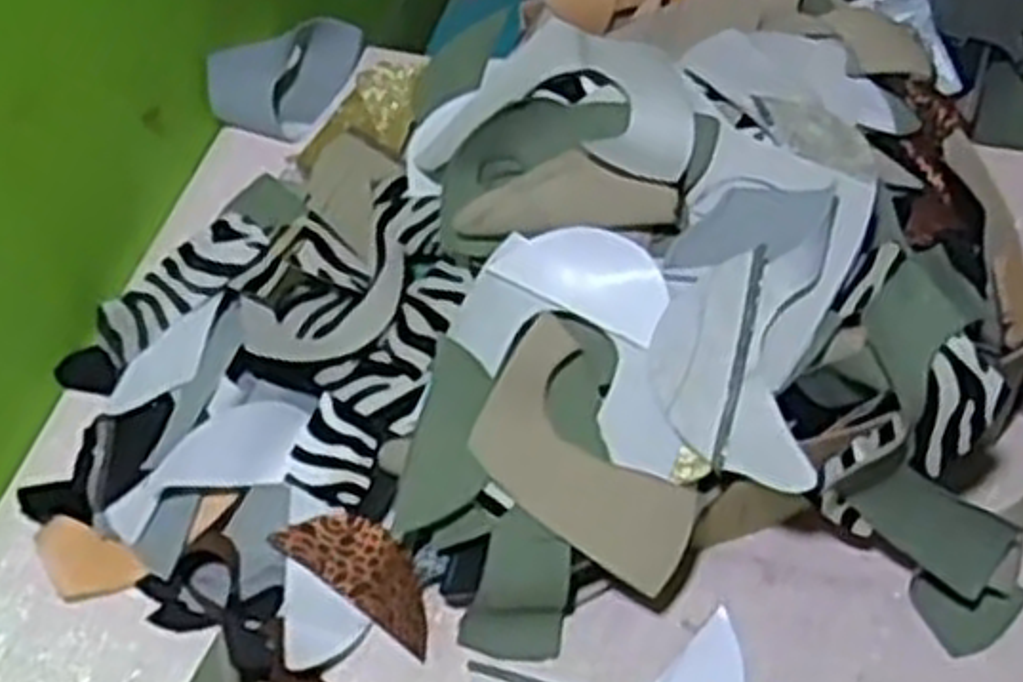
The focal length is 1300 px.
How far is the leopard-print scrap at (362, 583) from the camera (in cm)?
70.2
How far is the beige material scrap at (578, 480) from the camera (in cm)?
66.2
